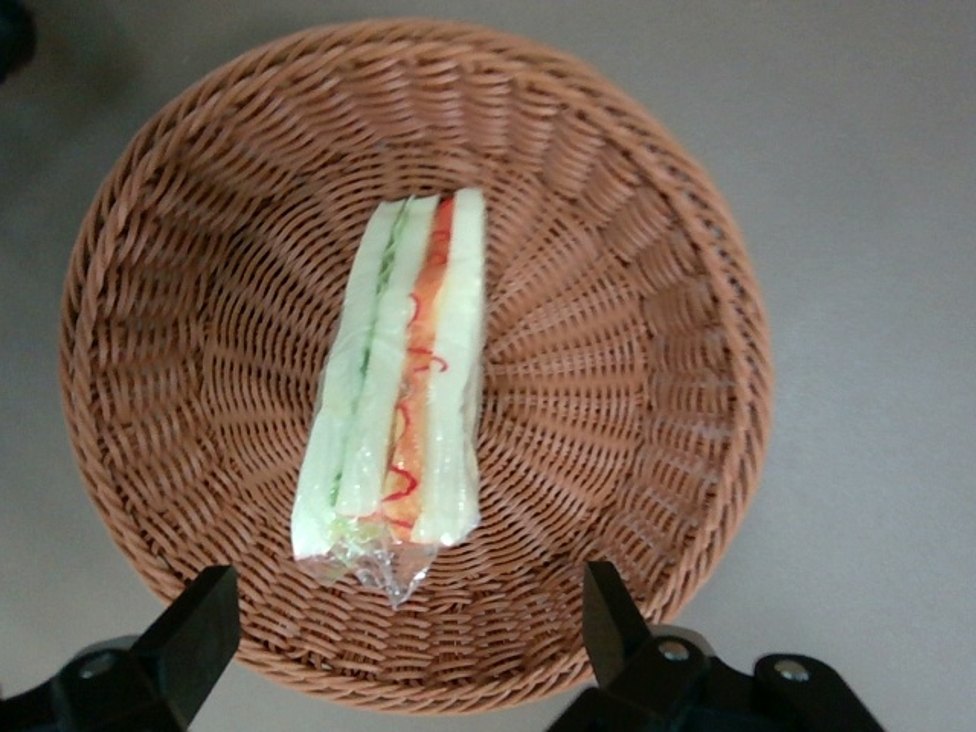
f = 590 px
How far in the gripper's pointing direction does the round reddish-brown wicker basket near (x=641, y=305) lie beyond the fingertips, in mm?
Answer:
121
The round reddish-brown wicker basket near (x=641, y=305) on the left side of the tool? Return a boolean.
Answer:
false
